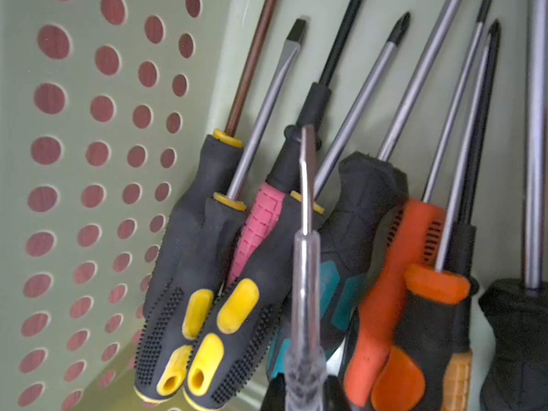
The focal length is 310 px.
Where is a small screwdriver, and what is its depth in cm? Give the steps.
Position in the image: (174, 322)
Edge pixels: (144, 399), (299, 18)
Span in the image = sqrt((299 - 144)^2 + (399 - 18)^2) = 411 px
Real span ≈ 15.8 cm
Depth = focal length * real span / span in the image = 310 * 15.8 / 411 = 11.9 cm
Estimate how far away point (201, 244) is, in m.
0.126
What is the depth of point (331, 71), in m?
0.121
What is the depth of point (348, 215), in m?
0.113
